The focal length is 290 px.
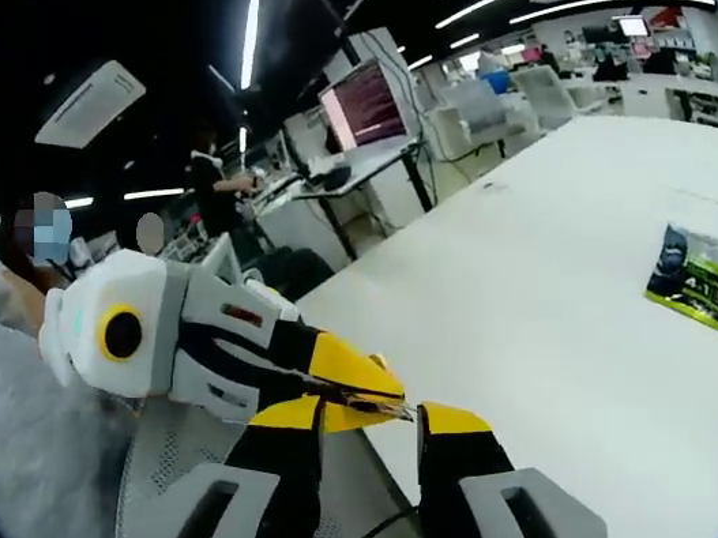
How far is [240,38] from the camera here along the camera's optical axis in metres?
2.110

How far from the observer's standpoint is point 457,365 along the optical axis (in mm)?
252

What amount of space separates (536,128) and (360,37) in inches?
134.63

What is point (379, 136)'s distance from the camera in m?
0.710

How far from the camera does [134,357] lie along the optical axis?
103mm

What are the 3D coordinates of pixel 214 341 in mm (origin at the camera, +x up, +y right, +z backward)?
(-43, -86, -153)

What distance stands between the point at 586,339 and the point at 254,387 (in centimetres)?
26.4

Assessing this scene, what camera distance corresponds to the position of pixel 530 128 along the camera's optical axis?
6.071ft

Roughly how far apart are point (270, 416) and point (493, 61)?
396.6 cm

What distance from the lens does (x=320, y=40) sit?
18.71 inches

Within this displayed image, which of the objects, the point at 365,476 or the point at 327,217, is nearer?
the point at 365,476

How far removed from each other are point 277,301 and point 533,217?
41.2cm

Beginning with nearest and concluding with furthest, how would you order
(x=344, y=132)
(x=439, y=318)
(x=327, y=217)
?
(x=439, y=318) → (x=344, y=132) → (x=327, y=217)

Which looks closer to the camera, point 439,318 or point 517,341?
point 517,341

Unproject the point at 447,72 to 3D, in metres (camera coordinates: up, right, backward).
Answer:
(3.733, 1.675, -4.369)

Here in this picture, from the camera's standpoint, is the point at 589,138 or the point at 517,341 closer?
the point at 517,341

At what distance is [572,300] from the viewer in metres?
0.235

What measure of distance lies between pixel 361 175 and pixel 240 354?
1.700ft

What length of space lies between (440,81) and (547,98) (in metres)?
4.026

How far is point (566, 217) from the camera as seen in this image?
1.130ft

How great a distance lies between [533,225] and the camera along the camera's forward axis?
1.218ft

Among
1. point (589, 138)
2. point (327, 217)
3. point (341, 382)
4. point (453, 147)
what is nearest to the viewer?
point (341, 382)

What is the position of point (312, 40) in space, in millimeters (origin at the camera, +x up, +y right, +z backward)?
(526, -107, -502)
